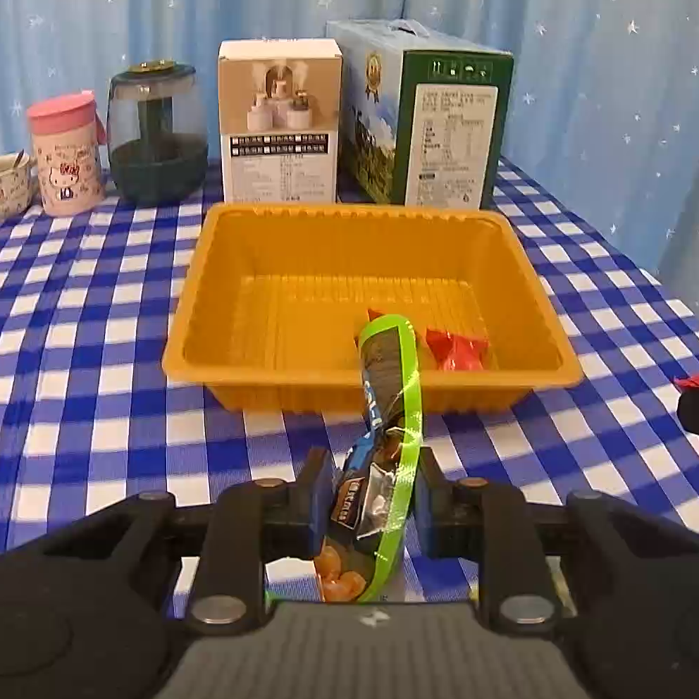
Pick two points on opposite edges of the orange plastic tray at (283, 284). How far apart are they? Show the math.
Real size ≈ 27.4 cm
Edges: (177, 306), (554, 310)
Size in the image = sqrt((554 - 177)^2 + (310 - 306)^2) = 377 px
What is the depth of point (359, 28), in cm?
56.9
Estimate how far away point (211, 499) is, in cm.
30.8
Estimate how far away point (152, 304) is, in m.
0.444
